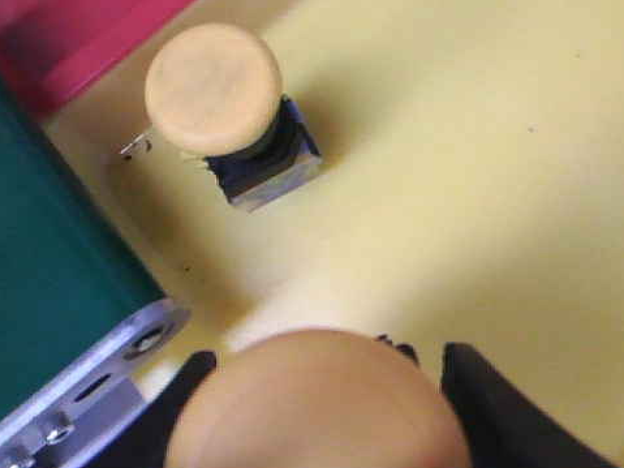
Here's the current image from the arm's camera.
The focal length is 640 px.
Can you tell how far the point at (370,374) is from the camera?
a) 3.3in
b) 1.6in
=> a
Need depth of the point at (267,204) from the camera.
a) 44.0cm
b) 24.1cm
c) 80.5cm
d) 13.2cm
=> b
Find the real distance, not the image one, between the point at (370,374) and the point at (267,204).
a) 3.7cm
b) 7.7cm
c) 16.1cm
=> c
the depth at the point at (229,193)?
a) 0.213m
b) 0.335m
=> a
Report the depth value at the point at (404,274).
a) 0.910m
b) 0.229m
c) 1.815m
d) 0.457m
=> b
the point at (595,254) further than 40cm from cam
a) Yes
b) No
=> b
